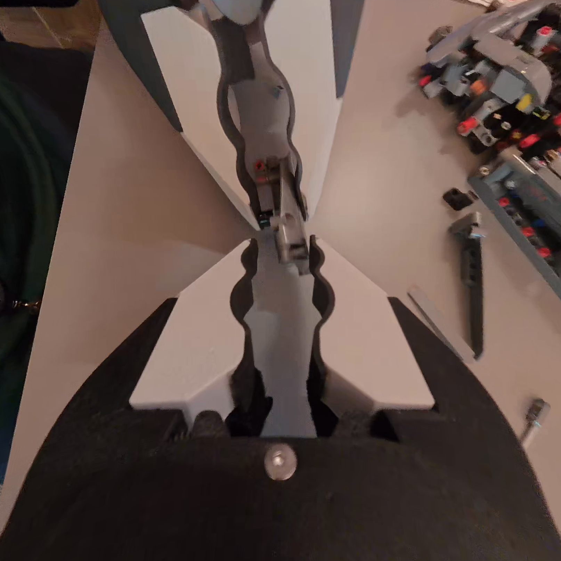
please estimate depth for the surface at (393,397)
6.5 centimeters.
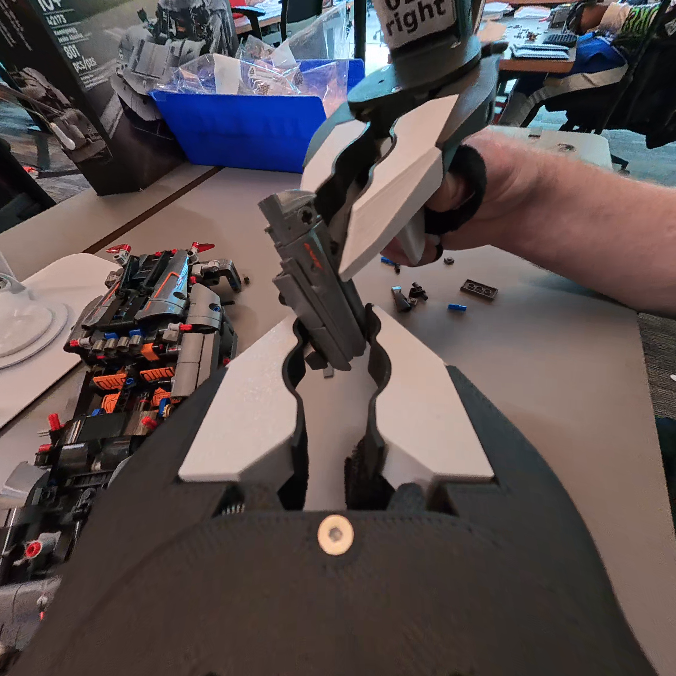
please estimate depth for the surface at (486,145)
17.2 centimeters.
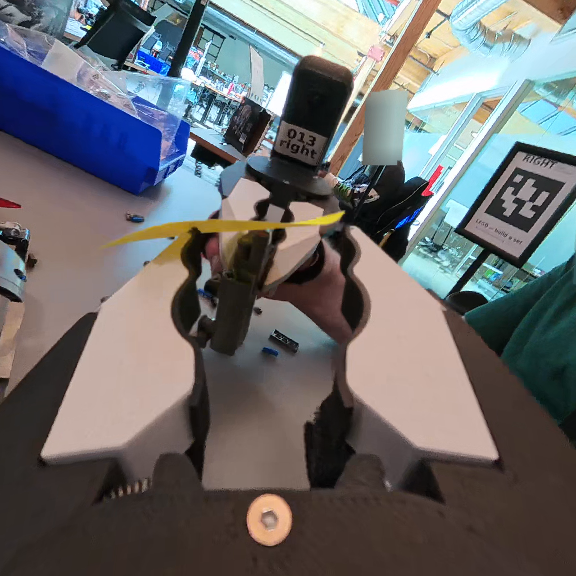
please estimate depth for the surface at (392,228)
224.0 centimeters.
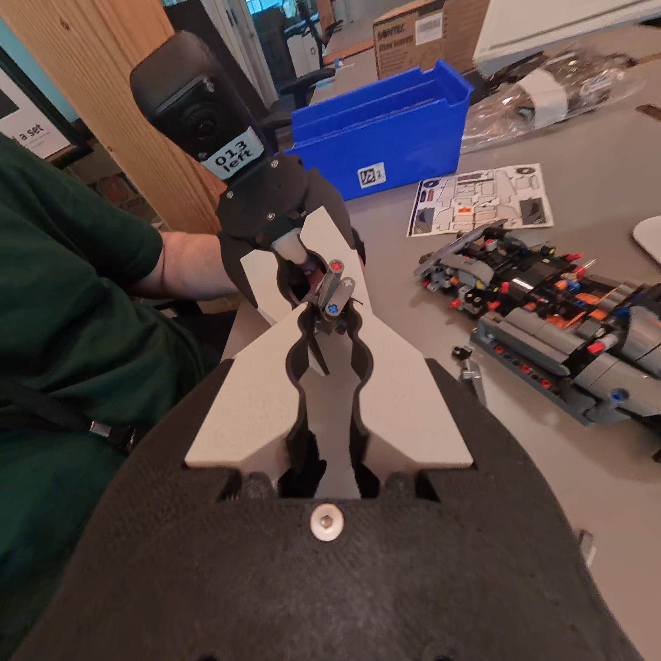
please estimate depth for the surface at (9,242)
22.1 centimeters.
